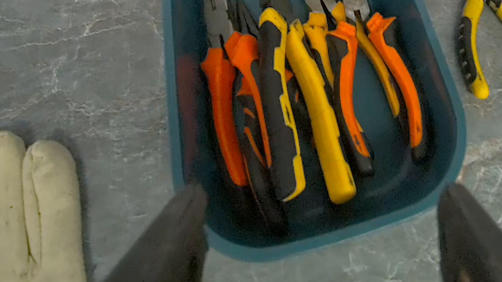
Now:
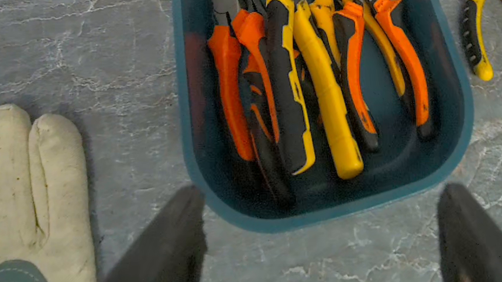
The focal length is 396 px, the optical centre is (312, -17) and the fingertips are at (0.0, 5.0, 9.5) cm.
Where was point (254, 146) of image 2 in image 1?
[247, 171]
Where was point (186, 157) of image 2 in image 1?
[176, 182]
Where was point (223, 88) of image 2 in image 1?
[216, 111]
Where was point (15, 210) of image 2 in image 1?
[8, 239]
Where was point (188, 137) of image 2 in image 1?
[177, 164]
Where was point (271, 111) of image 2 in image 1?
[263, 134]
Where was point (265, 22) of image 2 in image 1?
[258, 44]
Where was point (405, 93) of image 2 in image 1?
[400, 114]
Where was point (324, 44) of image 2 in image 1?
[317, 65]
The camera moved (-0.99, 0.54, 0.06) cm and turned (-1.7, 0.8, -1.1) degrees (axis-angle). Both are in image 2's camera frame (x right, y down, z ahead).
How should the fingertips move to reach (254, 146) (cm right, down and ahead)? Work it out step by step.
Same point in image 1: (247, 171)
Lens distortion: small
Without the rotation = (247, 171) rotated by (1.7, -0.8, 1.1) degrees = (239, 156)
Shift in x = 239 - 254 = -15 px
Pixels from centre = 239 - 312 = -73 px
Depth = (focal length * move right - pixels from centre * move ahead) / shift = (396 * (-0.99) - (-73) * 0.06) / (-15) = (-392.04 - (-4.38)) / (-15) = -387.66 / (-15) = 25.8 cm
Right of the camera: about -3.8 cm
Down from the camera: about 10.0 cm
From the fingertips = (right, down, depth) - fingertips = (-3.8, 10.0, 25.8) - (0.0, 5.0, 9.5) = (-3.8, 5.0, 16.3) cm
Between the fingers? no
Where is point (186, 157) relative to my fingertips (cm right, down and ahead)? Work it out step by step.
Same point in image 1: (176, 182)
Lens distortion: small
Without the rotation = (176, 182) rotated by (1.7, -0.8, 1.1) degrees = (168, 166)
Shift in x = 168 - 186 = -18 px
Pixels from centre = 168 - 312 = -144 px
Depth = (focal length * move right - pixels from centre * move ahead) / shift = (396 * (-0.99) - (-144) * 0.06) / (-18) = (-392.04 - (-8.64)) / (-18) = -383.4 / (-18) = 21.3 cm
Right of the camera: about -6.8 cm
Down from the camera: about 8.8 cm
From the fingertips = (right, down, depth) - fingertips = (-6.8, 8.8, 21.3) - (0.0, 5.0, 9.5) = (-6.8, 3.8, 11.8) cm
Between the fingers? no
